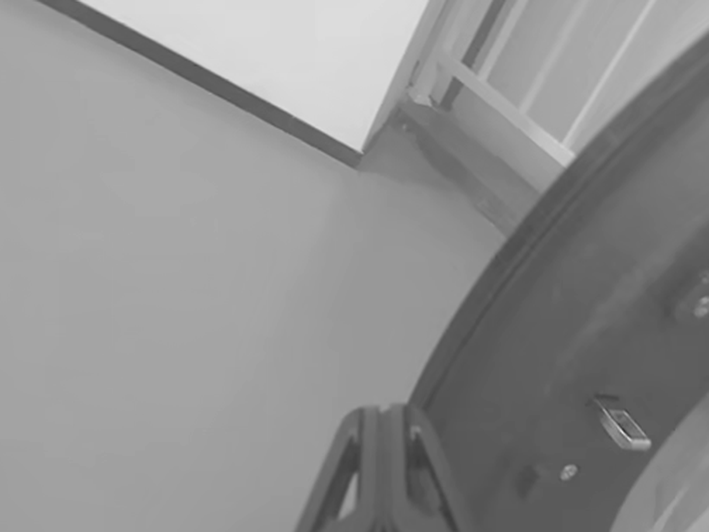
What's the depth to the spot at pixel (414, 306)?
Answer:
approximately 117.0 cm
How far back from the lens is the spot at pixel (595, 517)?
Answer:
approximately 25.5 cm
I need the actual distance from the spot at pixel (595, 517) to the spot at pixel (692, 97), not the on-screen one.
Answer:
approximately 16.1 cm
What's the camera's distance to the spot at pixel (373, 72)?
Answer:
approximately 148.2 cm
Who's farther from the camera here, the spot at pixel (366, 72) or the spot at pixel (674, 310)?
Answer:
the spot at pixel (366, 72)
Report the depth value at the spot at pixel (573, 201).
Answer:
approximately 19.9 cm
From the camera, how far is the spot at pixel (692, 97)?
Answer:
approximately 18.8 cm
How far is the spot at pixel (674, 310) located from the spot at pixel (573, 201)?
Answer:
approximately 4.5 cm
